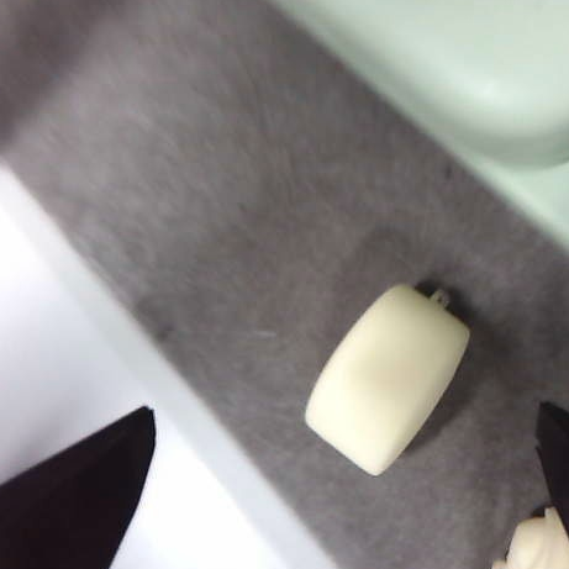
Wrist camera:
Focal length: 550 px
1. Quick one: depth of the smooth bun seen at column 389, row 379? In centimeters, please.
17.6 cm
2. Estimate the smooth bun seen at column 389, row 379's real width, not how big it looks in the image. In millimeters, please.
37 mm
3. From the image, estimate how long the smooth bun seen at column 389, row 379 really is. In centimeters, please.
7.0 cm
